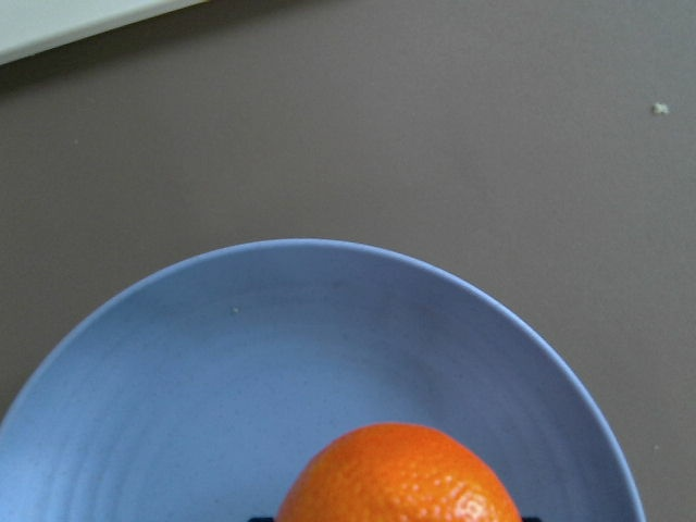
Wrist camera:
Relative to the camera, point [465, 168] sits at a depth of 0.208 m.
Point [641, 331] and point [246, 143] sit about 0.178 m from each other.
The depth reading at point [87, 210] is 0.213 m.
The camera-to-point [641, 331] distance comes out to 0.198 m.
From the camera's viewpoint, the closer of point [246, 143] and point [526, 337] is point [526, 337].
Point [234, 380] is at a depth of 0.194 m.
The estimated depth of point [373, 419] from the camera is 0.191 m.
